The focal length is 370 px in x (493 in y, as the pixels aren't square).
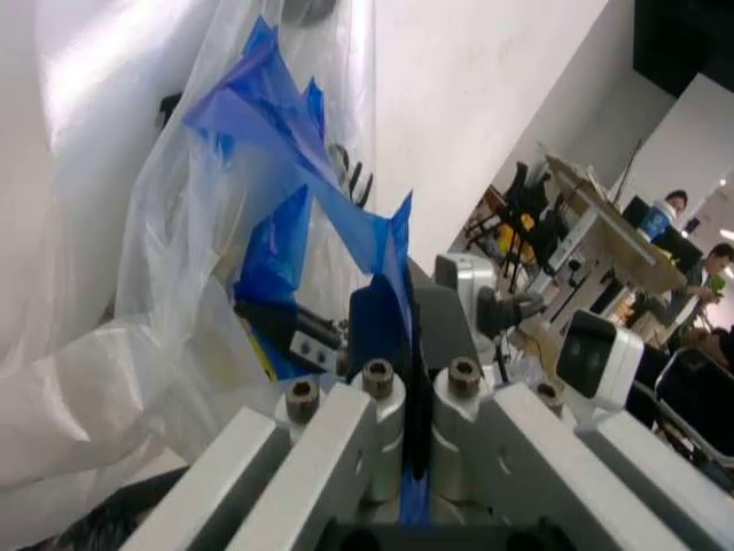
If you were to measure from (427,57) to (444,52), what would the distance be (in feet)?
0.085

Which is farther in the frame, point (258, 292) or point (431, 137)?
point (431, 137)

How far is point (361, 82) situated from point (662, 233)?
1.812 metres

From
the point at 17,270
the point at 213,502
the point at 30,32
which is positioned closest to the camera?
the point at 213,502

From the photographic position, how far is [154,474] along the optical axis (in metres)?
0.488

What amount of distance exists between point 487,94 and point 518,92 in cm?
8.7

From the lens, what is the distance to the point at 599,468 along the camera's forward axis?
2.38 inches

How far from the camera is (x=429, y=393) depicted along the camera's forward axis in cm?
9.2

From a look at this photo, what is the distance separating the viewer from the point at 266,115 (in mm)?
154

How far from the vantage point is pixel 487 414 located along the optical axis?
76 mm

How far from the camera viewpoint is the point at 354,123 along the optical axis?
1.009ft

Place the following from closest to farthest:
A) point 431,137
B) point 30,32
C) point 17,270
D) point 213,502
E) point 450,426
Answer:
point 213,502
point 450,426
point 30,32
point 17,270
point 431,137

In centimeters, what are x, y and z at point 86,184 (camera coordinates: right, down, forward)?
(-19.3, -4.8, 25.5)

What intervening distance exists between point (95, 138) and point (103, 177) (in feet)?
0.076

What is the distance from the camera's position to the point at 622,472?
66mm

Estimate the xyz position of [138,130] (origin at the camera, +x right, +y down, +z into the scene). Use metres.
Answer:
(-0.156, -0.076, 0.253)

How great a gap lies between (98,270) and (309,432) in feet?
0.961

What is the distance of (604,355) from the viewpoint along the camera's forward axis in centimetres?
23.9

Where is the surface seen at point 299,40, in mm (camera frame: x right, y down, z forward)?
(-48, -130, 271)

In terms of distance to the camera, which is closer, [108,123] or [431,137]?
[108,123]

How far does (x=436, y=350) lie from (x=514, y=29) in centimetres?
48.0

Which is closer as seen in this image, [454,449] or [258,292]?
[454,449]

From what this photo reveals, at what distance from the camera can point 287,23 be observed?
0.864 ft
